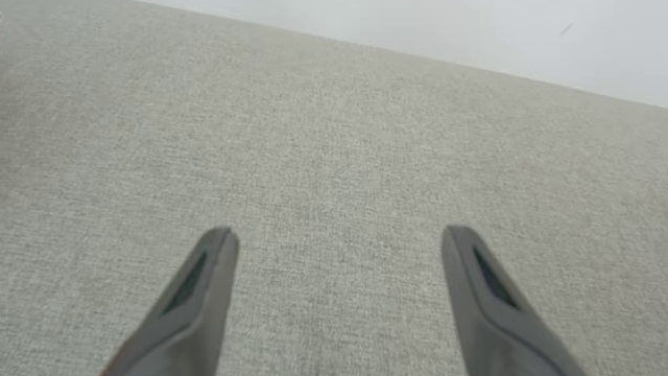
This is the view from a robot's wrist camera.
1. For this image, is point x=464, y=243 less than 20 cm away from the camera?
Yep
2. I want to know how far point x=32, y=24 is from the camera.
~35.4 cm
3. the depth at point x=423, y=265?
~22.5 cm
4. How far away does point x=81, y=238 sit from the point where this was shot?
~20.2 cm
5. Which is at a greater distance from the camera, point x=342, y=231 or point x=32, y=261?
Point x=342, y=231
